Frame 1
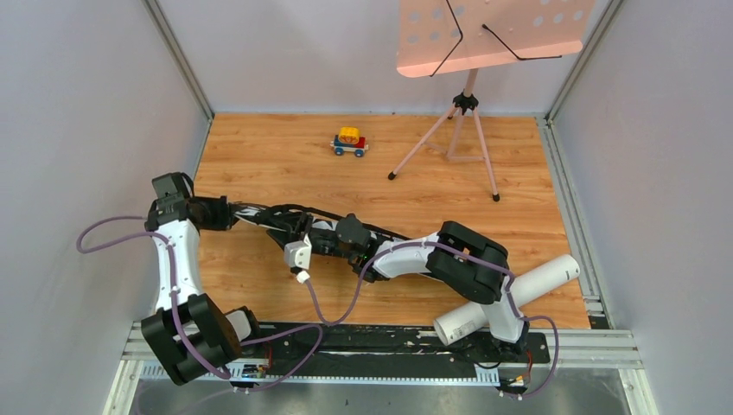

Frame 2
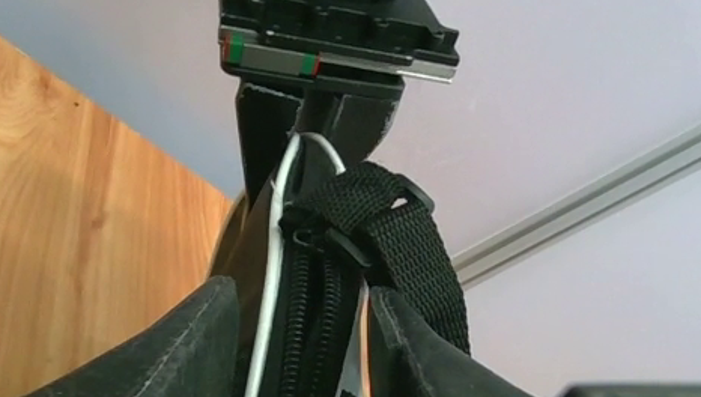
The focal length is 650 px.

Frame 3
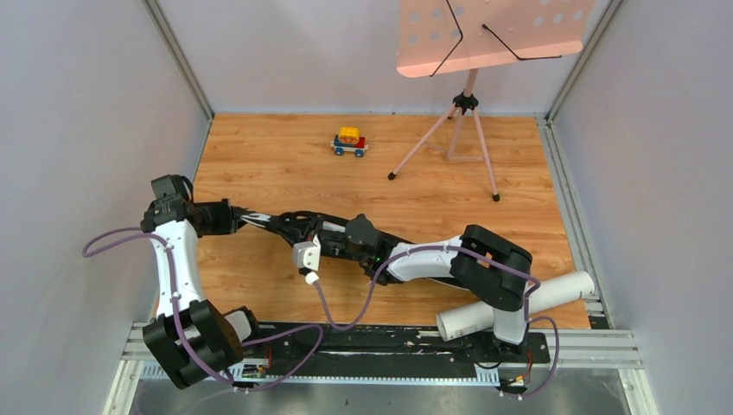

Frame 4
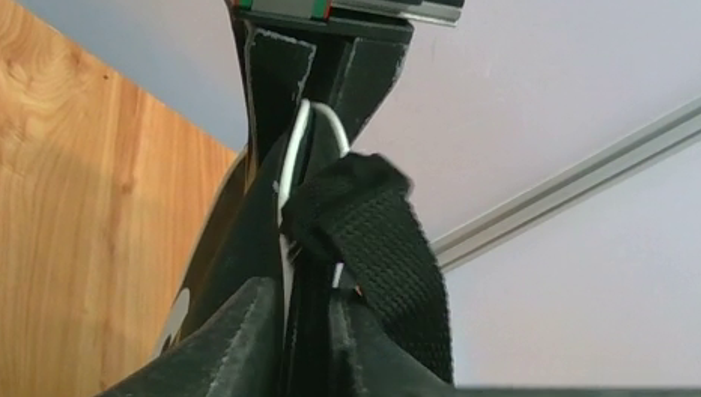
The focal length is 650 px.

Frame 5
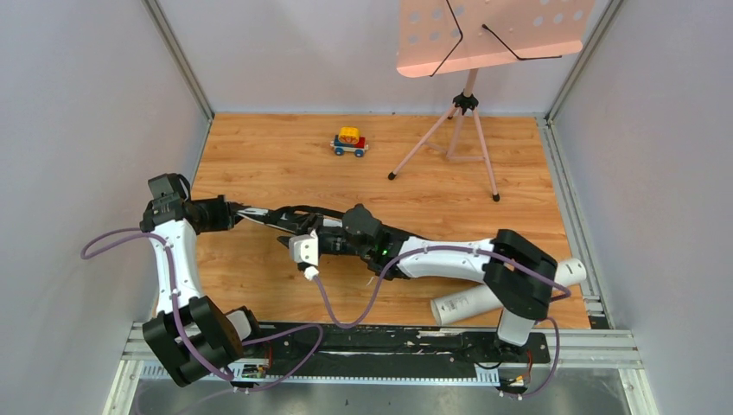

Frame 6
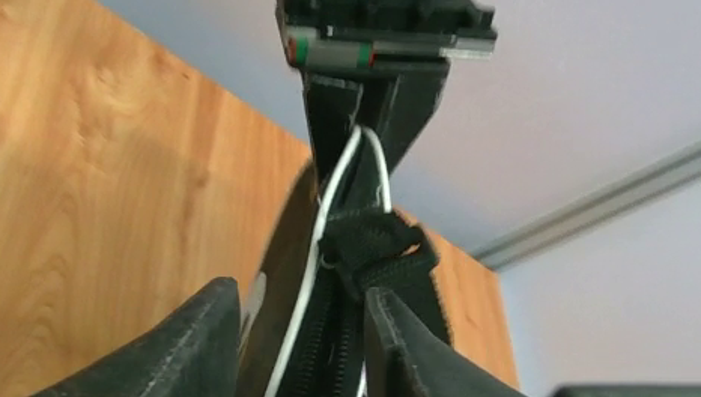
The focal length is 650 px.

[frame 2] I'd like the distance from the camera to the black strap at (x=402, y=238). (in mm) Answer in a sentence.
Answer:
The range from the camera to the black strap at (x=402, y=238) is 147 millimeters.
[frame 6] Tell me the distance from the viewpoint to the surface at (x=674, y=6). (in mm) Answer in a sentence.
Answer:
The surface at (x=674, y=6) appears at a camera distance of 561 millimeters.
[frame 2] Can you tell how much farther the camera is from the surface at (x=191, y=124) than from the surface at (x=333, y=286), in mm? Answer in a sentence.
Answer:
How much farther the surface at (x=191, y=124) is than the surface at (x=333, y=286) from the camera: 392 millimeters.
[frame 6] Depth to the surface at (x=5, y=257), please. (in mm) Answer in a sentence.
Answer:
The distance from the camera to the surface at (x=5, y=257) comes out to 336 millimeters.
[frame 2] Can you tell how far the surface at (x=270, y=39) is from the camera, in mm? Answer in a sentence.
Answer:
Along the camera's viewing axis, the surface at (x=270, y=39) is 196 millimeters out.
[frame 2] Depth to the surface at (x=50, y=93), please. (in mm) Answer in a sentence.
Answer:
The picture puts the surface at (x=50, y=93) at a depth of 437 millimeters.
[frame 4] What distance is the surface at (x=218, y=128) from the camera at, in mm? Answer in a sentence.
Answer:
The distance from the camera to the surface at (x=218, y=128) is 596 millimeters.
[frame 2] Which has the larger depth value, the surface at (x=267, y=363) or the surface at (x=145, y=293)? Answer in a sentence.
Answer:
Out of the surface at (x=267, y=363) and the surface at (x=145, y=293), the one further from the camera is the surface at (x=145, y=293).
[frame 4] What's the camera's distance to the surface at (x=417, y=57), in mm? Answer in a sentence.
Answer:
The range from the camera to the surface at (x=417, y=57) is 584 millimeters.
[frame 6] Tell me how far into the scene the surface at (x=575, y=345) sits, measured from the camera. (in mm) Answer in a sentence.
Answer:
Looking through the camera, the surface at (x=575, y=345) is about 719 millimeters away.
